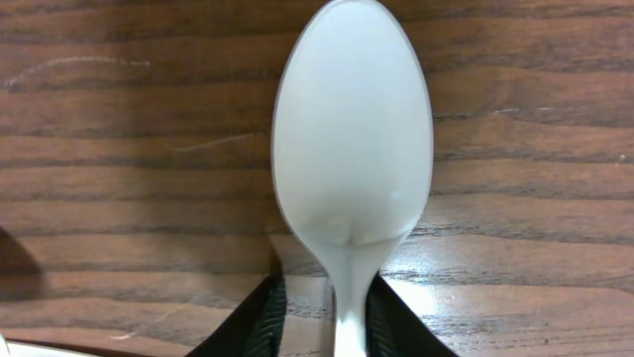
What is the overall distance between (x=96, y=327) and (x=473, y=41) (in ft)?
0.457

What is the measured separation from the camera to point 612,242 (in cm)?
9.4

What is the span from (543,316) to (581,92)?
0.231ft

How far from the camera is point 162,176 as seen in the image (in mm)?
86

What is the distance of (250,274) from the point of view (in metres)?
0.097

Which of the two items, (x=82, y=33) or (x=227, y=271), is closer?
(x=82, y=33)

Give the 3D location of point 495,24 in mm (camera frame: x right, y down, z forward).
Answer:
(41, -36, 74)

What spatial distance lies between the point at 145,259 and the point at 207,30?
0.067 m

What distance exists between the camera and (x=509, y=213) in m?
0.090

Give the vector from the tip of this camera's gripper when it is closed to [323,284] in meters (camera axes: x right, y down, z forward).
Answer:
(0.002, -0.002, 0.003)

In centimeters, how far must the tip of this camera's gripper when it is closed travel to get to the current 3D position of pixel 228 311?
3.0

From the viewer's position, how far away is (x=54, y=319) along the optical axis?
0.339 ft

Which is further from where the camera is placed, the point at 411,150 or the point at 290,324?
the point at 290,324

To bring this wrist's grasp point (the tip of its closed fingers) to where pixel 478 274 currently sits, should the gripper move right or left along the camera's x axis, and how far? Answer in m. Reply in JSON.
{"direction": "right", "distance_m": 0.049}

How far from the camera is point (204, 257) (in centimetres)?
9.5

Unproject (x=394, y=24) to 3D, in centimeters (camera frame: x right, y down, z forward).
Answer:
(1.7, -3.5, 7.2)

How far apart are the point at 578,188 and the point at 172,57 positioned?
11.2 centimetres

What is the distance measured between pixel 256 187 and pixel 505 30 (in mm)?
72

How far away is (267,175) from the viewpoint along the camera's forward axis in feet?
0.283

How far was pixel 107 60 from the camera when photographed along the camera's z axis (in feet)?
0.251

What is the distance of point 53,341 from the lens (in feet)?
0.347

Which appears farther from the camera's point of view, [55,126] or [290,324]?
[290,324]

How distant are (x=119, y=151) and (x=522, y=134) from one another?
10.5cm

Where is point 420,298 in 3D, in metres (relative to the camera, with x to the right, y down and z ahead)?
(0.031, 0.037, 0.100)
